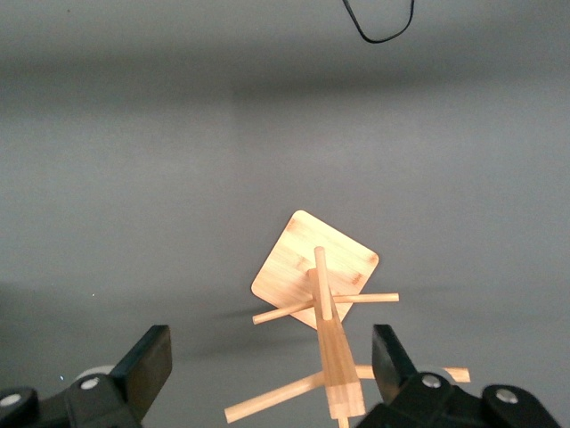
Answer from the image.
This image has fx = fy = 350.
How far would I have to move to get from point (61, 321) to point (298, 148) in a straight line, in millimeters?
507
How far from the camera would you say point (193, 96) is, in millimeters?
568
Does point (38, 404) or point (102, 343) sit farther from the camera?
point (102, 343)
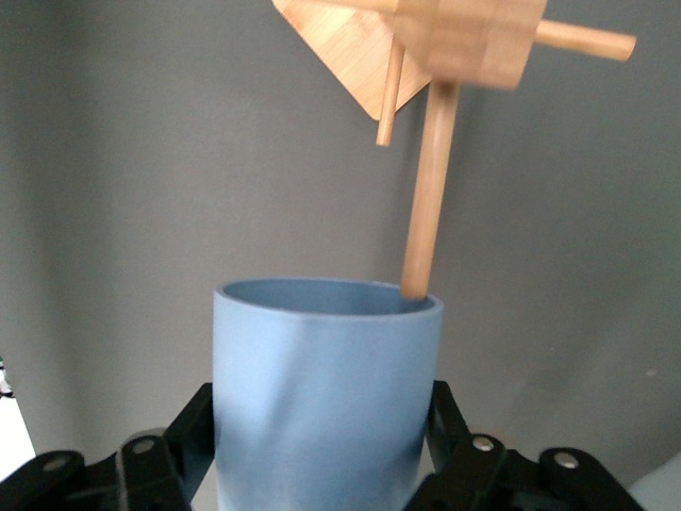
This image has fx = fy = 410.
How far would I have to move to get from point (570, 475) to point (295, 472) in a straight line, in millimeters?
69
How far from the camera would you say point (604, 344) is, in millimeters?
613
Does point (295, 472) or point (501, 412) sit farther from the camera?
point (501, 412)
